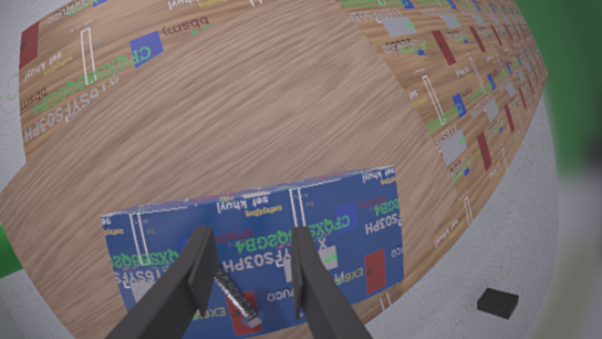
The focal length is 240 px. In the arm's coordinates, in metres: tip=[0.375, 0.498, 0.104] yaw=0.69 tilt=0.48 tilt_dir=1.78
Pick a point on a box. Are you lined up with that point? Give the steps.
Box: pixel (262, 245)
Where the gripper would land: (244, 230)
Offset right in the image: about 0.010 m
Offset up in the image: about -0.010 m
Image right, in the arm's axes = (cos(yaw), sin(yaw)) = (cos(0.69), sin(0.69)) = (0.771, 0.637)
Image up, in the arm's axes = (-sin(yaw), cos(yaw)) = (-0.637, 0.771)
Move = offset right * image right + offset up * image up = 0.010 * (0.771, 0.637) + (-0.010) * (-0.637, 0.771) = (0.014, -0.001) m
Goal = tip + move = (0.375, 0.498) + (0.014, -0.001) = (0.389, 0.497) m
Distance to move = sqrt(0.014^2 + (-0.001)^2) = 0.014 m
Lined up (within 0.02 m)? 0.014 < 0.02, so yes
